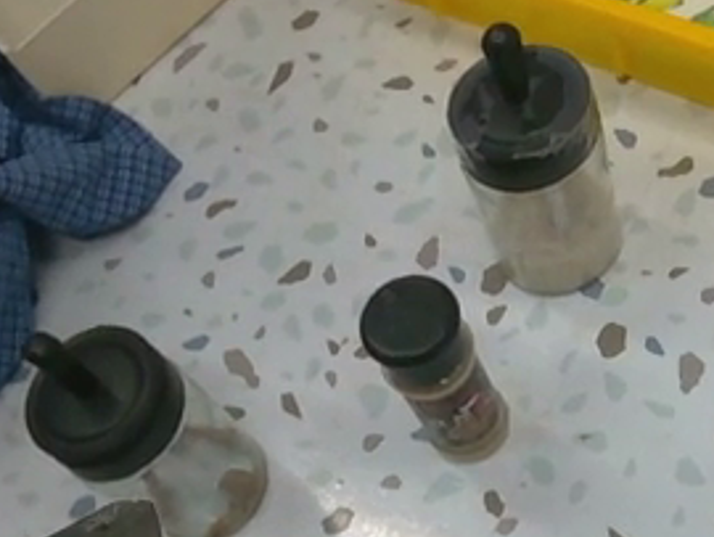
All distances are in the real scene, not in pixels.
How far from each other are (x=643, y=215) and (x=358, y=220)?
154mm

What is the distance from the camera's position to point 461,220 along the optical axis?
55.7 centimetres

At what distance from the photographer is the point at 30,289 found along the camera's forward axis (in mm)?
622

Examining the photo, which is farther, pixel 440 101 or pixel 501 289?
pixel 440 101

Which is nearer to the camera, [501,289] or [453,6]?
[501,289]

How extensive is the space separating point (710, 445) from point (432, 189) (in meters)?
0.21

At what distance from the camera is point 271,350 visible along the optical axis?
0.55m

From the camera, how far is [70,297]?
61.8 cm

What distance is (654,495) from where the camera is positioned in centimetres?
44.2

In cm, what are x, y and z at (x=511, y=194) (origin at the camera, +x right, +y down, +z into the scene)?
(6.7, -3.1, 44.9)

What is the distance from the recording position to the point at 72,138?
0.66 m

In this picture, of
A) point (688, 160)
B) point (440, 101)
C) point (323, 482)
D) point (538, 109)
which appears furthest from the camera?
point (440, 101)

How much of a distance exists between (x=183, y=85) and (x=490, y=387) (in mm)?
325

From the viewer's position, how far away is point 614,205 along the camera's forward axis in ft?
1.62

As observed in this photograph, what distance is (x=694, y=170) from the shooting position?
0.53 metres

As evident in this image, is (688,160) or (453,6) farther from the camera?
(453,6)

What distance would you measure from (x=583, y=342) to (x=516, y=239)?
0.200 feet

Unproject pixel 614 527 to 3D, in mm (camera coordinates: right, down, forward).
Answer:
(113, 113, 440)

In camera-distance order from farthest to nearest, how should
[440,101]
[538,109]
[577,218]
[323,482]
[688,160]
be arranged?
[440,101]
[688,160]
[323,482]
[577,218]
[538,109]

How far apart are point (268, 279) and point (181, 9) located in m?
0.21

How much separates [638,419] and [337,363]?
15.7cm

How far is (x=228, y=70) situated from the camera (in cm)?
67.8

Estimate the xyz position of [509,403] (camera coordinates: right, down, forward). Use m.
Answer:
(0.073, 0.064, 0.490)
